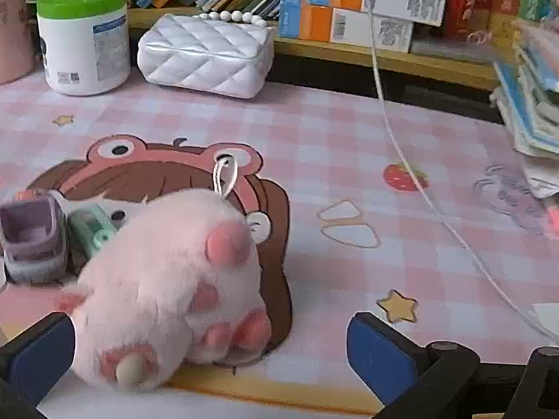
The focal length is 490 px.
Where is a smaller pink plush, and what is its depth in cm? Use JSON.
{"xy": [169, 295], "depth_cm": 20.4}
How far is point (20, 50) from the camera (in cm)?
49.9
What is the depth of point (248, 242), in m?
0.210
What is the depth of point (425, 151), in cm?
40.3
